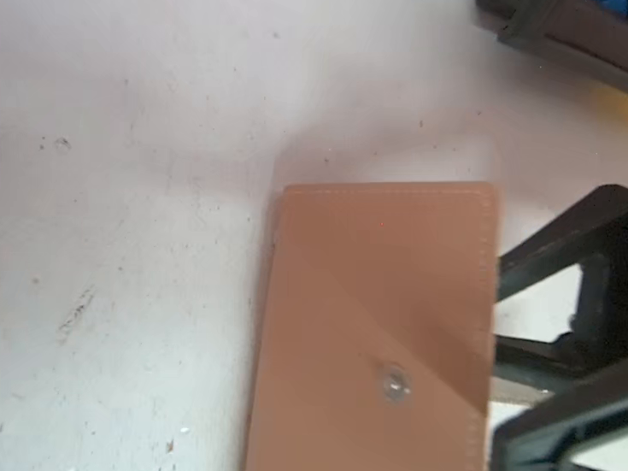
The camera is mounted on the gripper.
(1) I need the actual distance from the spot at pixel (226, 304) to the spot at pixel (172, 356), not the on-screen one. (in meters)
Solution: 0.022 m
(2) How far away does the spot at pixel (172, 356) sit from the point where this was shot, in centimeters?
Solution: 17.9 cm
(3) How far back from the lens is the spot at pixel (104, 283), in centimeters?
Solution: 17.0 cm
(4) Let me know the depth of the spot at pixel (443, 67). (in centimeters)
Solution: 23.9 cm
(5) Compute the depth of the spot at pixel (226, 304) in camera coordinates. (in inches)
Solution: 7.4 in
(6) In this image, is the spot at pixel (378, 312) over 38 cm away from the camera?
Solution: no
